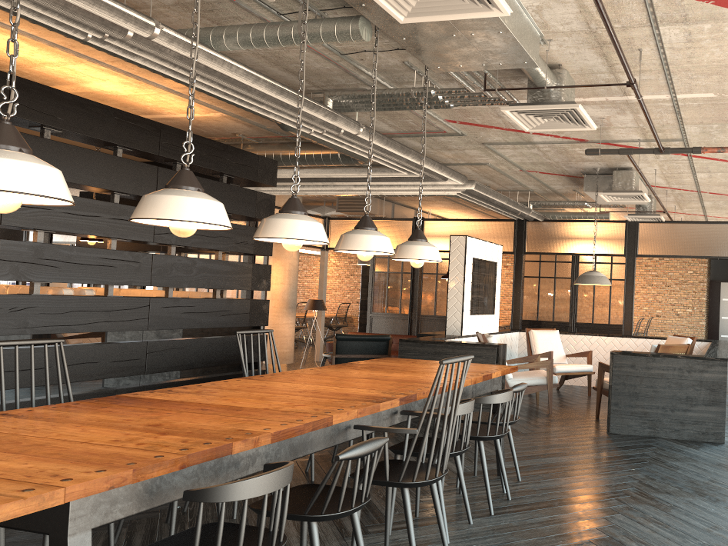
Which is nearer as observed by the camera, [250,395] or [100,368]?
[250,395]

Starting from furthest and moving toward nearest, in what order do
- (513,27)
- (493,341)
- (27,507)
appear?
1. (493,341)
2. (513,27)
3. (27,507)

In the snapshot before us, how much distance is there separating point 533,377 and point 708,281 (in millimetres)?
9525

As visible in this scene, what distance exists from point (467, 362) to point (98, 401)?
1.60 meters

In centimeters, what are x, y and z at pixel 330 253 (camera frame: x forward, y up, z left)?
(1877, 53, 82)

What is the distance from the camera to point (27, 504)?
1.84 metres

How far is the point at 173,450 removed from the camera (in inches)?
90.5

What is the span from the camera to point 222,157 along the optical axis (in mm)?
7142

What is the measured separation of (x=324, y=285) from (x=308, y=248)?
16.2ft

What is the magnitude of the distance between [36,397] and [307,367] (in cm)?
635

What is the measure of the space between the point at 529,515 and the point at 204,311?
13.8 feet

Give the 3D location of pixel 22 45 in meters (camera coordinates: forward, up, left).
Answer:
(6.01, 1.73, 2.48)

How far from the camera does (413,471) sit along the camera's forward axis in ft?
10.3

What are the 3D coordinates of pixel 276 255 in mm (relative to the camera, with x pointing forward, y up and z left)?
(12451, 302, 1452)

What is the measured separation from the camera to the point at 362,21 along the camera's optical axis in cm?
405

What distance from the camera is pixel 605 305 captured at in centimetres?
1109

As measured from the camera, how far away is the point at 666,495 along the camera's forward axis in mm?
3975

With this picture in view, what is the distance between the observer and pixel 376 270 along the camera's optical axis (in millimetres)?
13653

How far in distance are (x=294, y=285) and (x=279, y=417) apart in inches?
383

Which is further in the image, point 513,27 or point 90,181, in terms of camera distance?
point 90,181

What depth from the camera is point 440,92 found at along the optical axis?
16.6ft

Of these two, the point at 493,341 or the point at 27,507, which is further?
the point at 493,341

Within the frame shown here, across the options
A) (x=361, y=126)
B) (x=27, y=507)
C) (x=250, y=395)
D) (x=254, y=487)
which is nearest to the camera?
(x=27, y=507)
